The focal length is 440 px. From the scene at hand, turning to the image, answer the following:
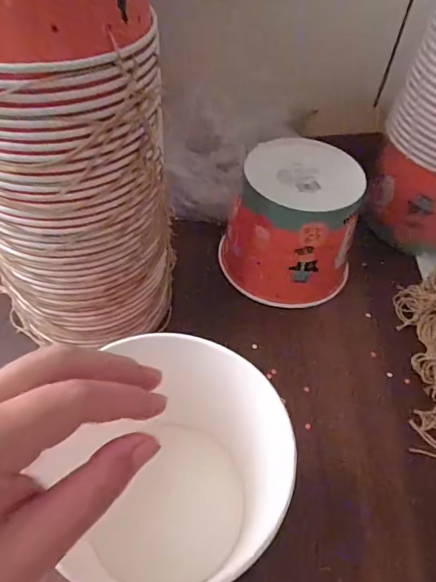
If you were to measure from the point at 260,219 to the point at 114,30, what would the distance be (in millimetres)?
239

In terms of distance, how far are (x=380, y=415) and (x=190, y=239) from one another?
1.077 feet

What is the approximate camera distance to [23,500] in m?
0.159

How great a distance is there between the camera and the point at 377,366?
1.542 ft

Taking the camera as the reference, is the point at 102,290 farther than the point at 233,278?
No

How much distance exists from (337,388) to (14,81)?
1.257 feet

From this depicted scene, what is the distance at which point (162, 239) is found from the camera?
1.379 ft

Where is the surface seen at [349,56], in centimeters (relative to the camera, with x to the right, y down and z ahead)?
(17.9, -31.8, 59.2)

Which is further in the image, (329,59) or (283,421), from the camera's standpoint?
(329,59)

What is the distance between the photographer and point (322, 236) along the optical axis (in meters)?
0.447

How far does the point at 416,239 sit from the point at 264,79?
0.289 m

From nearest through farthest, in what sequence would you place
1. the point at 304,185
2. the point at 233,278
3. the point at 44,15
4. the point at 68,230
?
the point at 44,15 → the point at 68,230 → the point at 304,185 → the point at 233,278

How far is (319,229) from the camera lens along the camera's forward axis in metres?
0.441

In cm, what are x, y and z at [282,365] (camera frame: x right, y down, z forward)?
(6.9, 7.9, 46.6)

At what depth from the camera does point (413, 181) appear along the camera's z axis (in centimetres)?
51.9

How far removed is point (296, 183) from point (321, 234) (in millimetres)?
66

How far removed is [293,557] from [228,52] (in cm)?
57.0

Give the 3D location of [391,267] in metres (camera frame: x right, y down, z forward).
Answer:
(0.221, -0.030, 0.558)

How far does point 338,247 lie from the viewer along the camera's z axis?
0.475 metres

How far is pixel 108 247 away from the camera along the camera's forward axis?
36.1cm

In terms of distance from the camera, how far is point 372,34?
0.578m

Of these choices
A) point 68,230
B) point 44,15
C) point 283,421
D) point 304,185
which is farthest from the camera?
point 304,185

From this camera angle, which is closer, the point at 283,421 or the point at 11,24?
the point at 11,24
